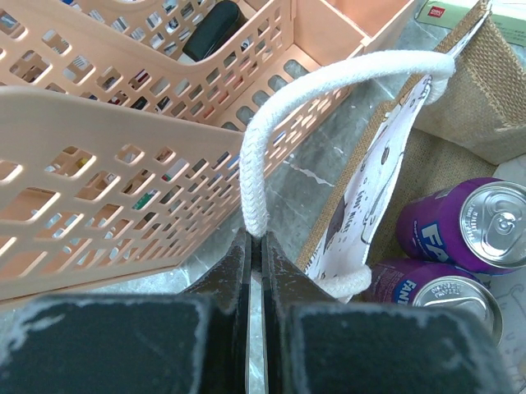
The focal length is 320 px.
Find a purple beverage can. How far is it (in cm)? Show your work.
Location: (468, 225)
Edge pixels: (461, 183), (461, 265)
Size in pixels = 265 - 183 = 82 px
Physical size ≈ 5.3 cm
Distance = focal length · physical size / size in pixels = 320 · 5.3 / 82 = 20.7 cm
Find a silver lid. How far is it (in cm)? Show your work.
Location: (494, 209)
Edge pixels: (492, 182), (492, 264)
Size in pixels = 264 - 182 = 82 px
Physical size ≈ 5.1 cm
Distance = focal length · physical size / size in pixels = 320 · 5.1 / 82 = 19.9 cm
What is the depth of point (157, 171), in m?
0.146
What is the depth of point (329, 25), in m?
0.272
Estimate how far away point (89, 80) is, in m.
0.182
